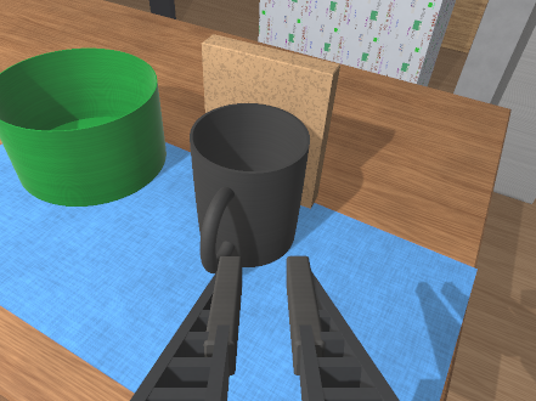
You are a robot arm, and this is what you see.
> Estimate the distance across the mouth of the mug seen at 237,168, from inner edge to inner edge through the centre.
3.0 in
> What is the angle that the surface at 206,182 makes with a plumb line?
1 deg
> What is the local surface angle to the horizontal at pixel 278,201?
89 deg
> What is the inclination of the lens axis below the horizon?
43 deg
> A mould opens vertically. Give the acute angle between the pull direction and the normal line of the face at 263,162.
89 deg
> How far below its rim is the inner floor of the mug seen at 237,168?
3.6 in
